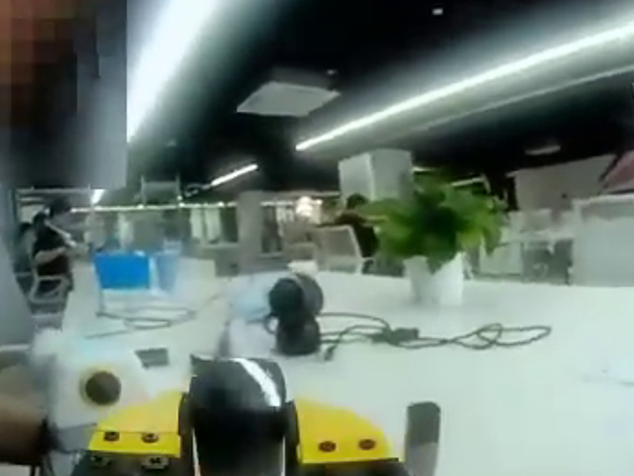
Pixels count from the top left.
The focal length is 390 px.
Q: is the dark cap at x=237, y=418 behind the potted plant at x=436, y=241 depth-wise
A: No.
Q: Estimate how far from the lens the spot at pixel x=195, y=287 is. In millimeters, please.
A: Somewhere near 1407 mm.
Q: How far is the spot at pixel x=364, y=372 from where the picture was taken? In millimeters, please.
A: 548 mm from the camera.
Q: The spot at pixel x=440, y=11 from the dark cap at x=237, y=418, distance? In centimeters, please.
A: Around 333.9 cm.
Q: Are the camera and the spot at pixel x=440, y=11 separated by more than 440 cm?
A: No.
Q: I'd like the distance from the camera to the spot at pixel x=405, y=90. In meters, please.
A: That's 4.137 m.
